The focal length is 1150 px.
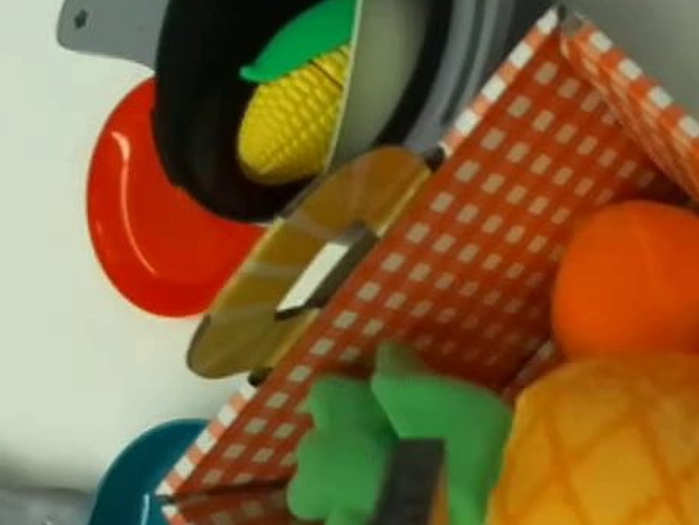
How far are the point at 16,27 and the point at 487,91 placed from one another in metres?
0.341

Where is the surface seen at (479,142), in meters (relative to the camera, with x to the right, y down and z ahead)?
(0.033, -0.030, 0.291)

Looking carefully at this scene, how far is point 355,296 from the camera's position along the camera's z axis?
0.312 metres

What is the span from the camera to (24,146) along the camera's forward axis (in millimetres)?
555

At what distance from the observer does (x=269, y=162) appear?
37.8cm

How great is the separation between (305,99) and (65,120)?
0.197m

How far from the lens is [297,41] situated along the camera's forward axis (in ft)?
1.262

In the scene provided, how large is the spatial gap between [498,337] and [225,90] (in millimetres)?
120

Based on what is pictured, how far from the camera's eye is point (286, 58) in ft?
1.258

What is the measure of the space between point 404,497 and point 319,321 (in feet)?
0.586

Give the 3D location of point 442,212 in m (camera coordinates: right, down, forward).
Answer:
(0.025, -0.013, 0.305)

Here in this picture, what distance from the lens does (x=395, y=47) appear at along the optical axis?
0.323 m

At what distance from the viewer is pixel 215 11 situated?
386mm

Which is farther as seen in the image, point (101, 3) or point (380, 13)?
point (101, 3)

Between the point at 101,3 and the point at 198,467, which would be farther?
the point at 101,3

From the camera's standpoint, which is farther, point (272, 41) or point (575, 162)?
point (272, 41)

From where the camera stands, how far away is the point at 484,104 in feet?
0.928

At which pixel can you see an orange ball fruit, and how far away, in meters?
[655, 280], 0.301 meters
